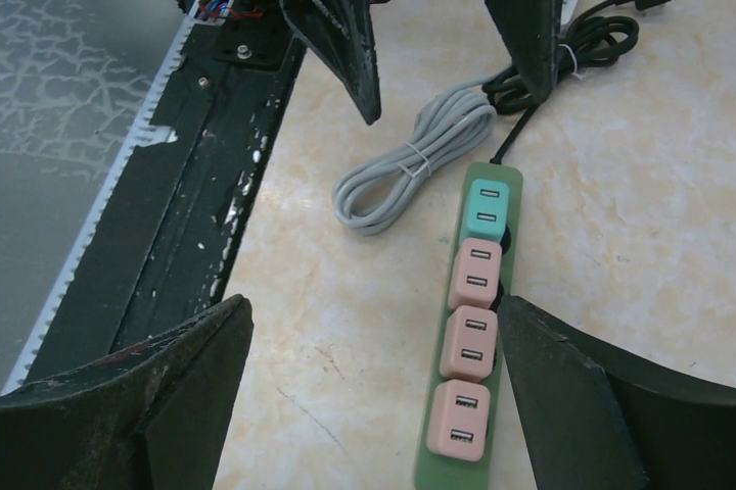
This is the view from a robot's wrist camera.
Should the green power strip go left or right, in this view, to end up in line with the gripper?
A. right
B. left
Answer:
B.
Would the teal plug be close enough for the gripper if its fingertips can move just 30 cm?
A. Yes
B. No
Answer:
A.
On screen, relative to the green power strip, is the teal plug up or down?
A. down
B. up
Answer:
B.
